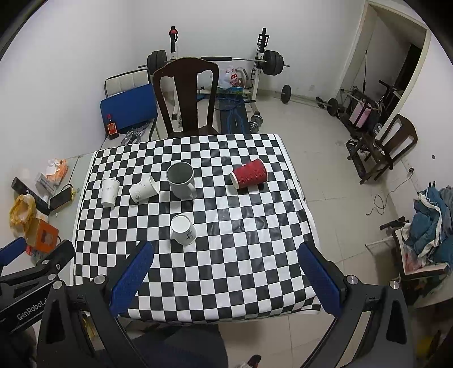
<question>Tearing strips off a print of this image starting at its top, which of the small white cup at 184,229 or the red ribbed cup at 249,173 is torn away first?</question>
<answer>The red ribbed cup</answer>
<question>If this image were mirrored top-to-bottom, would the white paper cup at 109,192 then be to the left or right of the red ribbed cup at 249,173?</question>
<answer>Left</answer>
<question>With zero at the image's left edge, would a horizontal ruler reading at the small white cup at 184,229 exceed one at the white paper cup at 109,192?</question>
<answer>Yes</answer>
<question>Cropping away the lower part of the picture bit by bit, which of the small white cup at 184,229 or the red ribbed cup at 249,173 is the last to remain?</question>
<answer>The red ribbed cup</answer>
